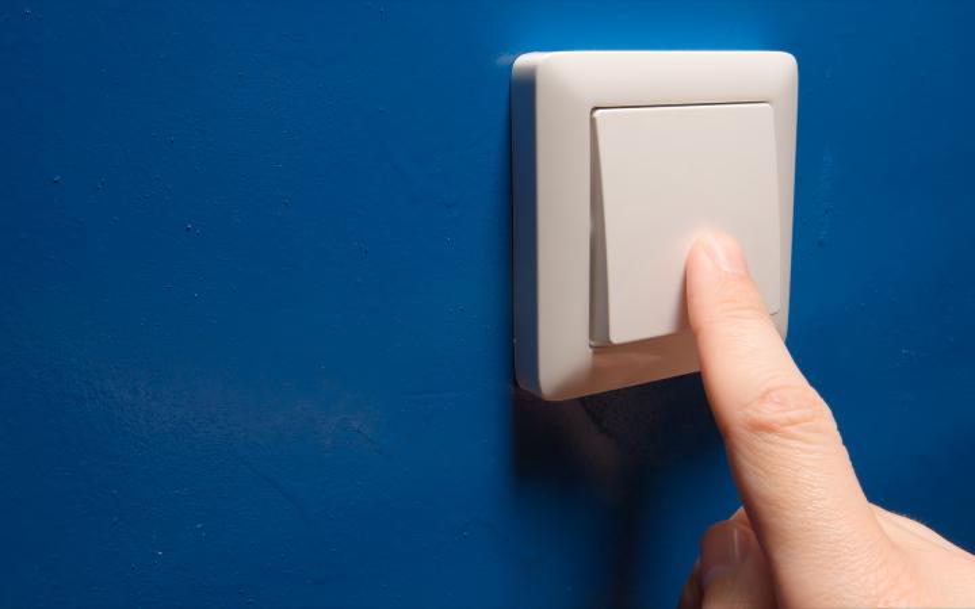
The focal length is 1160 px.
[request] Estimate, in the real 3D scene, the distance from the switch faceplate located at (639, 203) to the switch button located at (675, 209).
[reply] 1.0 cm
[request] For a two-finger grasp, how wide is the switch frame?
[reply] 8.4 cm
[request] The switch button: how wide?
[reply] 4.9 cm
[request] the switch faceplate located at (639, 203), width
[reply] 8.8 cm
